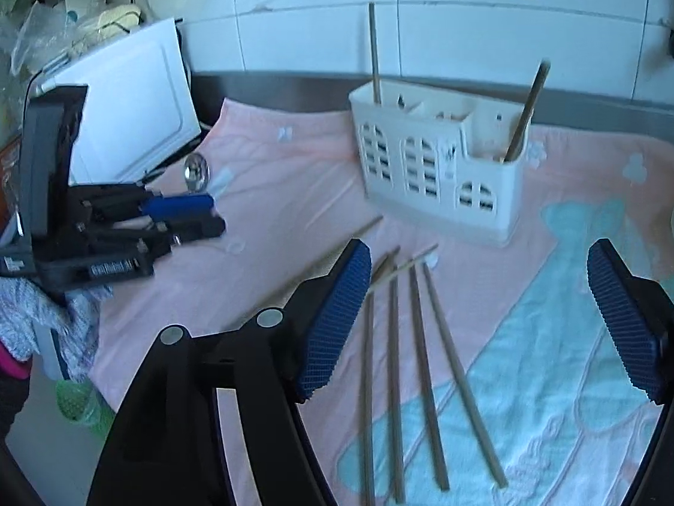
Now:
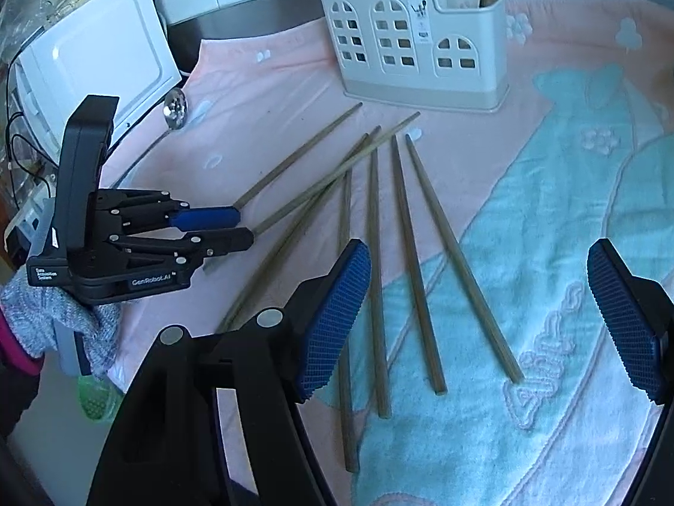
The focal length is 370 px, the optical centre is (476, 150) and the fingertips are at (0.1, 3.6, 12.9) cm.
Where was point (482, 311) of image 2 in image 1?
[480, 430]
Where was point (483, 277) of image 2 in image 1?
[483, 406]
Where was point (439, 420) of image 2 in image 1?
out of view
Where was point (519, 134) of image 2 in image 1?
[524, 273]
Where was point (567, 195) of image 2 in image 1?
[559, 340]
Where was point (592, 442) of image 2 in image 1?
out of view
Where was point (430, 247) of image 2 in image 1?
[442, 375]
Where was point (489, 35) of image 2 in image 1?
[510, 186]
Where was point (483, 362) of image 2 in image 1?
[478, 471]
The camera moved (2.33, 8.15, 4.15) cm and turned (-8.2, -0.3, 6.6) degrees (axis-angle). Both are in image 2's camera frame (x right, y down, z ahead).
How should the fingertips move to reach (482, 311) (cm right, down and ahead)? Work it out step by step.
Match in image 1: (480, 430)
Lens distortion: too large to triangulate
Estimated depth ≈ 20.1 cm
Right of the camera ≈ 0.4 cm
Down from the camera ≈ 9.4 cm
From the fingertips = (right, down, depth) - fingertips = (0.4, 9.4, 20.1) - (0.1, 3.6, 12.9) = (0.3, 5.8, 7.2) cm
If I closed now, would that point be between the fingertips? no
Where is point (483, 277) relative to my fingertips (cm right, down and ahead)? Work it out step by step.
Match in image 1: (483, 406)
Lens distortion: too large to triangulate
Estimated depth ≈ 22.0 cm
Right of the camera ≈ 0.4 cm
Down from the camera ≈ 7.9 cm
From the fingertips = (right, down, depth) - fingertips = (0.4, 7.9, 22.0) - (0.1, 3.6, 12.9) = (0.3, 4.3, 9.1) cm
If I closed now, would that point be between the fingertips? no
